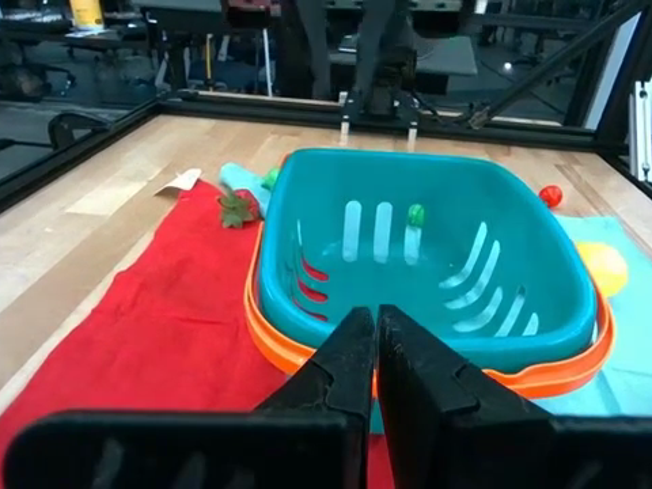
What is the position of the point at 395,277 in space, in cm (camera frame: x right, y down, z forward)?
(5.7, 2.7, 35.7)

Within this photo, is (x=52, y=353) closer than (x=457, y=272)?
Yes

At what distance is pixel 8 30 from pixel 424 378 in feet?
7.500

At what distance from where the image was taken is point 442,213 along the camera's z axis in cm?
36.3

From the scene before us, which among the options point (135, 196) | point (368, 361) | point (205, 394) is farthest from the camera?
point (135, 196)

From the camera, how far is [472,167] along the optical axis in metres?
0.334

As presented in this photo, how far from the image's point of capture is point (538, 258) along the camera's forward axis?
0.811 ft

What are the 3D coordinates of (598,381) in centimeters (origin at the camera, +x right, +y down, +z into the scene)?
(17.1, 8.6, 26.9)

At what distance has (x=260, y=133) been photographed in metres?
0.659

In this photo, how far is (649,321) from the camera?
32.9 centimetres

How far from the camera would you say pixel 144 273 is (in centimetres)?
33.8

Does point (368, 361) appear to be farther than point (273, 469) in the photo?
Yes

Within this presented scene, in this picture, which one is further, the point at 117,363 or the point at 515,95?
the point at 515,95

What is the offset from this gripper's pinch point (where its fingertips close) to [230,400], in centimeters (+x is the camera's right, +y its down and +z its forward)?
(-6.6, 6.7, 13.7)

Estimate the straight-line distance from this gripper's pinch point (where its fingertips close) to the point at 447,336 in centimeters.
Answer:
20.7

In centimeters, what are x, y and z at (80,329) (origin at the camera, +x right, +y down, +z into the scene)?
(-15.8, 5.5, 28.4)

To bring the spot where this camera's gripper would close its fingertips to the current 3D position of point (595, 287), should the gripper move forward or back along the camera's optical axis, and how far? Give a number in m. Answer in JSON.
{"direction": "forward", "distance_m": 0.092}

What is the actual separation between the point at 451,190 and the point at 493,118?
1.476 feet

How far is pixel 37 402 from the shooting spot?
0.233 metres

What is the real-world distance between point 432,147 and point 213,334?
47.9 centimetres

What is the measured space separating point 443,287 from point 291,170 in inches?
6.05

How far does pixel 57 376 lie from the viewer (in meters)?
0.249

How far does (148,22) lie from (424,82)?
0.683 metres

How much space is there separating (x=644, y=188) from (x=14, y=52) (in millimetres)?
4189

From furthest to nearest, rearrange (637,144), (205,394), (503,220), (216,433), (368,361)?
(637,144), (503,220), (205,394), (368,361), (216,433)

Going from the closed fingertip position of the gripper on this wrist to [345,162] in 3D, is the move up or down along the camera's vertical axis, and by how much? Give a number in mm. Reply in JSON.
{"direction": "up", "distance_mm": 85}

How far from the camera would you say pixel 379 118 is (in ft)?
2.284
